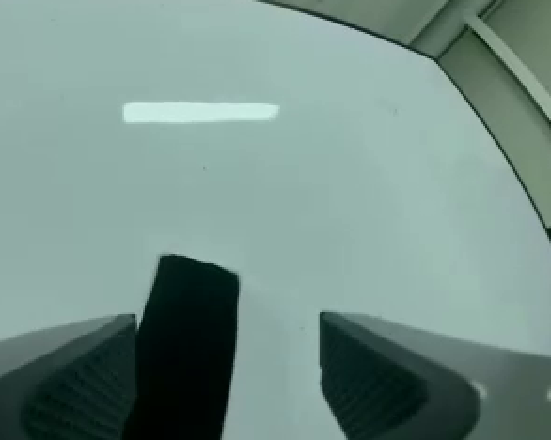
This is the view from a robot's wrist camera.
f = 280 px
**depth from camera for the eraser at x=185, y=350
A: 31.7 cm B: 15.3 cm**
B: 15.3 cm

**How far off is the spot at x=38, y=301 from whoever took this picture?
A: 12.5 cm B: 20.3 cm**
A: 12.5 cm

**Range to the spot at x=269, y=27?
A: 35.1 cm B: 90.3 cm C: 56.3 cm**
A: 35.1 cm

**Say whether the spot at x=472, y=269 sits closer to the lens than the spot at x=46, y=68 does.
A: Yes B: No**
B: No

